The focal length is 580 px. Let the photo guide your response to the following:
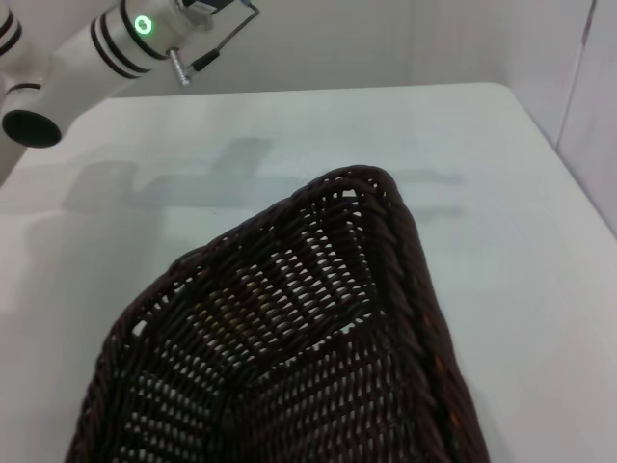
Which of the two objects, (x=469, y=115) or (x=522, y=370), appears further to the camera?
(x=469, y=115)

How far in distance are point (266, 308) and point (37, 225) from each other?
296mm

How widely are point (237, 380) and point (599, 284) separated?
0.30m

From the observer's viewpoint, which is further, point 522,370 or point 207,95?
point 207,95

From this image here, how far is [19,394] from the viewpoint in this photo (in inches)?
16.29

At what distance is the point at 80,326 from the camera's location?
1.512ft

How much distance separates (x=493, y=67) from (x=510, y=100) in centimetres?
5.8

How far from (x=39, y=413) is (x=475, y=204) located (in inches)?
16.05

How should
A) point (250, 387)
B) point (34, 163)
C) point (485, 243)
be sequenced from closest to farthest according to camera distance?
point (250, 387)
point (485, 243)
point (34, 163)

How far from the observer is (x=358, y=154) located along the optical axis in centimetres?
64.4

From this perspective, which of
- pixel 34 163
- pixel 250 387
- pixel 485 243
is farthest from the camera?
pixel 34 163

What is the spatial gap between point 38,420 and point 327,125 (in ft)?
1.46

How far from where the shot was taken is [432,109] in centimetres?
72.1

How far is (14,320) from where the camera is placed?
0.47 m

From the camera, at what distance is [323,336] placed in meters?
0.41

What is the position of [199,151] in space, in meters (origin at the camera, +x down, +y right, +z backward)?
(-0.092, -0.132, -0.665)

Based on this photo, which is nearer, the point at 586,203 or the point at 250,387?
the point at 250,387

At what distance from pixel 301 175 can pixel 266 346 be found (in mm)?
253

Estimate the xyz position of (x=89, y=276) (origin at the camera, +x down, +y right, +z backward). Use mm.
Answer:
(37, -195, -506)

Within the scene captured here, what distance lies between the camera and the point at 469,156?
2.076ft

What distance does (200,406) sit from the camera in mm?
375

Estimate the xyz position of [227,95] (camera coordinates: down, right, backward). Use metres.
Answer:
(-0.183, -0.117, -0.777)

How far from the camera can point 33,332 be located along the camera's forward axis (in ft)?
1.50
